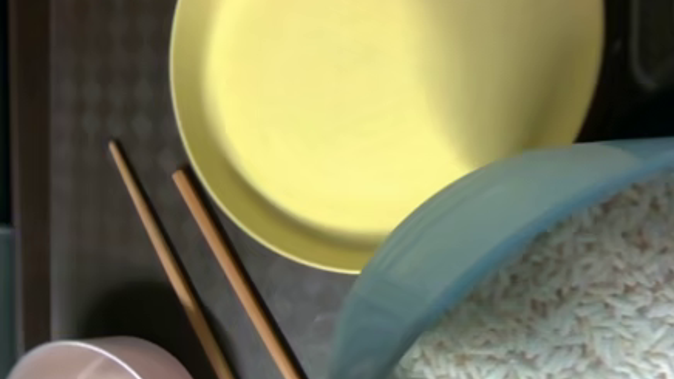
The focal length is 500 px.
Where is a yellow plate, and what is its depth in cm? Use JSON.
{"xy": [360, 90], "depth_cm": 23.2}
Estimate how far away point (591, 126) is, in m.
0.203
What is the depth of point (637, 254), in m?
0.128
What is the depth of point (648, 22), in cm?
19.1
